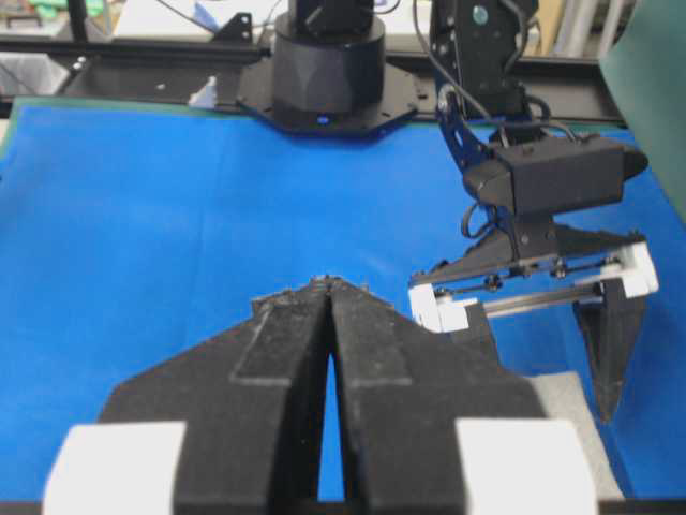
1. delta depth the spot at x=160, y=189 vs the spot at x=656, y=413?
17.7 cm
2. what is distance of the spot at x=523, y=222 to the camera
39.2 cm
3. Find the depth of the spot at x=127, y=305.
54.2 cm
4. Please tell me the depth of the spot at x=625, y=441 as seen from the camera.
47.1 cm
